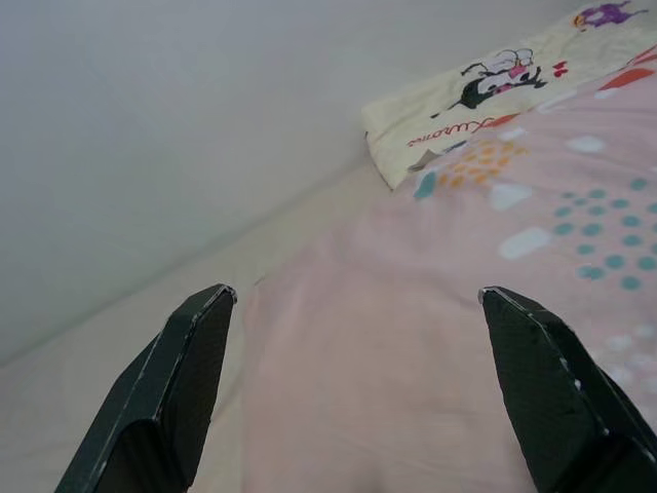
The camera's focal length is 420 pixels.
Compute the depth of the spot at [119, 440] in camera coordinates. Around 6.3 cm
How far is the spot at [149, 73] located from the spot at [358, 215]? Around 66.0 cm
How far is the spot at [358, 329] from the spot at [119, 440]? Around 18.7 cm
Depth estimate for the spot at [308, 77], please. Around 84.6 cm
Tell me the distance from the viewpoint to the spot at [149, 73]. Around 79.7 cm
